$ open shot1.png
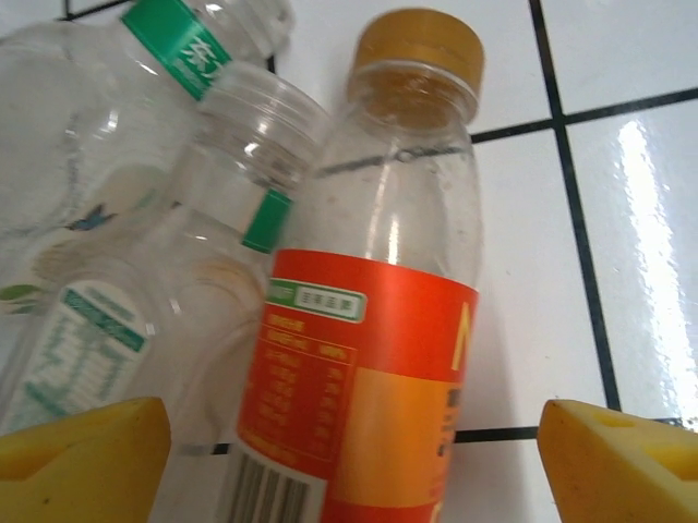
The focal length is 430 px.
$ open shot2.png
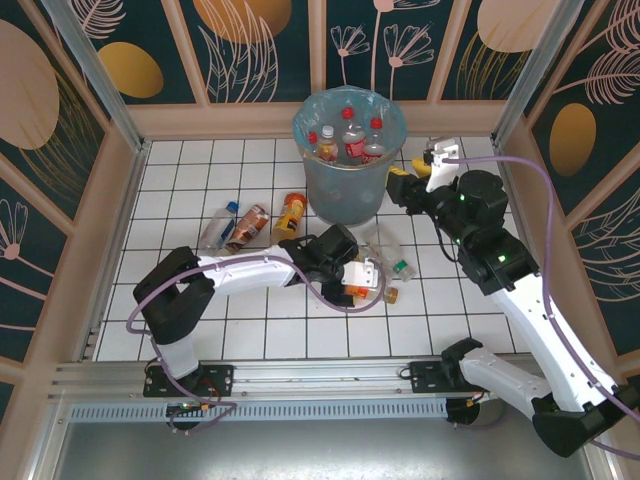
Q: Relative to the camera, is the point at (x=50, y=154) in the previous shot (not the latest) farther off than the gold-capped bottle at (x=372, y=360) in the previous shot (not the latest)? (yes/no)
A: yes
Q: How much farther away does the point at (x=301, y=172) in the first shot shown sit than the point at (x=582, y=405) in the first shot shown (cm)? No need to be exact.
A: 5
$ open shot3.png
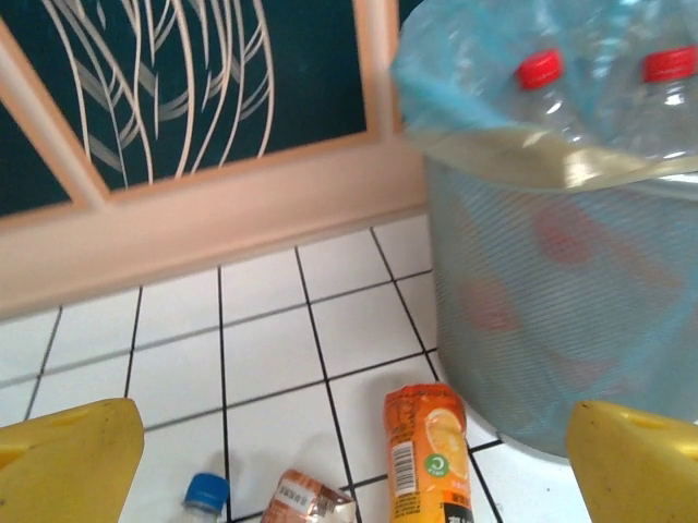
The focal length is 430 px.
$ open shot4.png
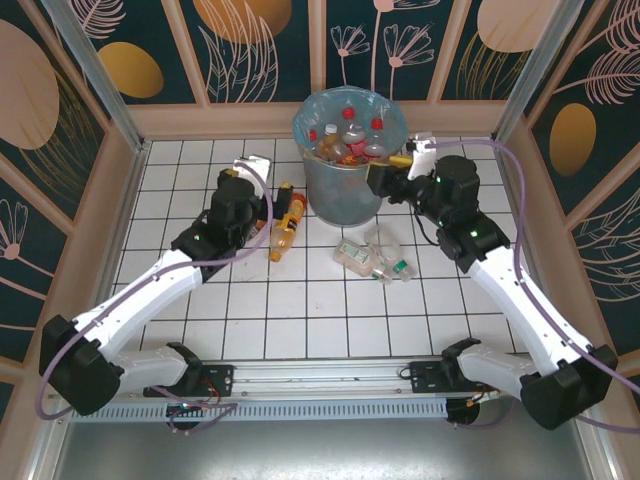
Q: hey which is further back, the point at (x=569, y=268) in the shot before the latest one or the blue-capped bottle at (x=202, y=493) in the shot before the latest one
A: blue-capped bottle at (x=202, y=493) in the shot before the latest one
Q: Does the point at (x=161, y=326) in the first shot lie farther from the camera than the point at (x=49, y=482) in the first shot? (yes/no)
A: yes
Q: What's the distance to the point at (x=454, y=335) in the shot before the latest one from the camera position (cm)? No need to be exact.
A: 32
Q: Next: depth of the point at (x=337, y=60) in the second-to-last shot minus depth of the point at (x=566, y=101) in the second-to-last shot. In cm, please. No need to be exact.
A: 12
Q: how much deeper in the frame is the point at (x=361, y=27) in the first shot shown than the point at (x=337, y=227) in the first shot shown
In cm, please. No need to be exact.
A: 6
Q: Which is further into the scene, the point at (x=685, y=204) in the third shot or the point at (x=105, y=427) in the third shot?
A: point at (x=685, y=204) in the third shot
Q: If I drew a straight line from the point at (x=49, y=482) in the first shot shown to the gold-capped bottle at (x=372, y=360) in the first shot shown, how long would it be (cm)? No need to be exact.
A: 6
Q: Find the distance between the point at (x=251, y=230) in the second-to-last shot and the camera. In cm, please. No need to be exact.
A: 57
